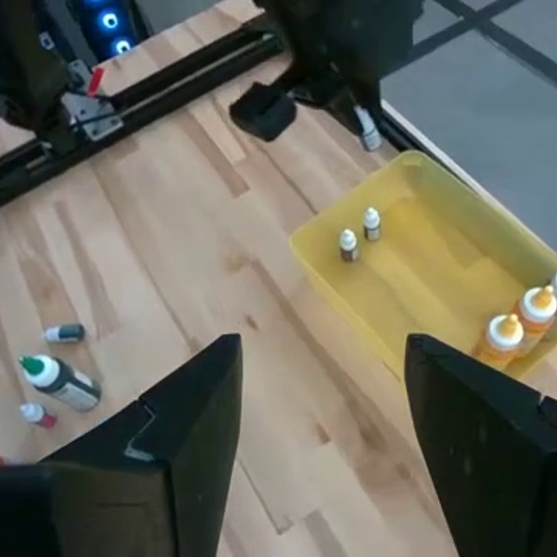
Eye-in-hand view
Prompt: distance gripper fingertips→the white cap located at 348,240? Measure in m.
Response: 0.449 meters.

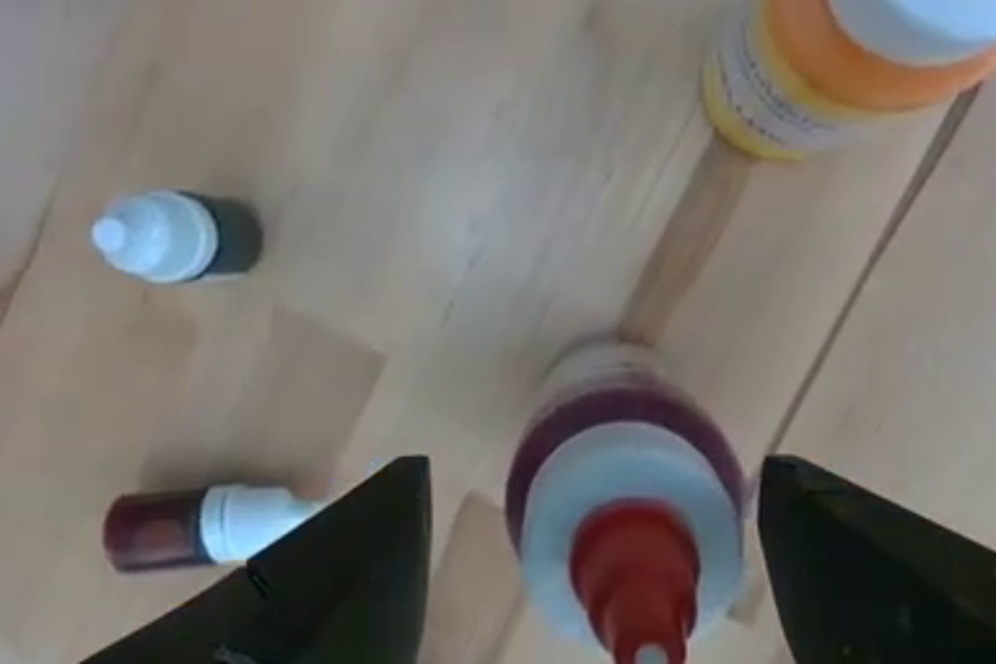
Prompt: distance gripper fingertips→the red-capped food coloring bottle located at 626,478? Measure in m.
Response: 0.010 meters.

